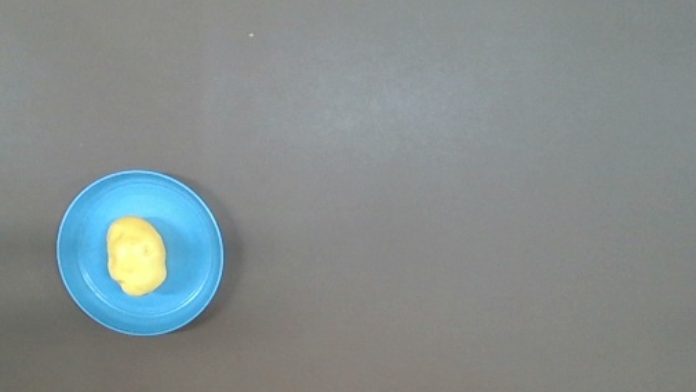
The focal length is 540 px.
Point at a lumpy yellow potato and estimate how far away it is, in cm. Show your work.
Location: (135, 246)
Endpoints: (137, 217), (137, 296)
Size in the image = 296 - 217 = 79 px
Real size ≈ 9.0 cm
Depth = focal length × real size / size in the image = 540 × 9.0 / 79 = 61.5 cm
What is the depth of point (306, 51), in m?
0.604
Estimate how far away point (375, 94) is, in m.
0.611
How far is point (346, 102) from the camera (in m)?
0.613
